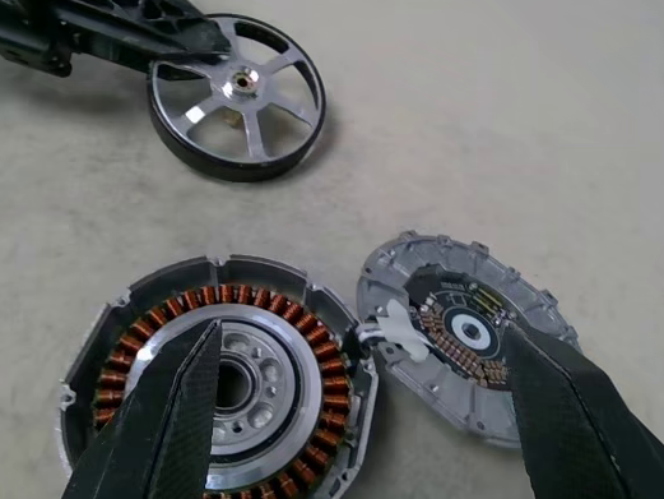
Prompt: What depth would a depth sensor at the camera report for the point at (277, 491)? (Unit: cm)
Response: ~13.2 centimeters

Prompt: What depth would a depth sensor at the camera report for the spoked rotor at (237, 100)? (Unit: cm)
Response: ~23.4 centimeters

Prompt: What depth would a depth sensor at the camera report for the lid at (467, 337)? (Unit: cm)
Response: ~17.5 centimeters

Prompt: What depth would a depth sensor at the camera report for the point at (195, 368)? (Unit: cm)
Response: ~8.3 centimeters

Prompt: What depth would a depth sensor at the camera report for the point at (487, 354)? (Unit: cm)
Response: ~17.3 centimeters

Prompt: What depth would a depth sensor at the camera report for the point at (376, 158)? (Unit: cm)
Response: ~25.3 centimeters

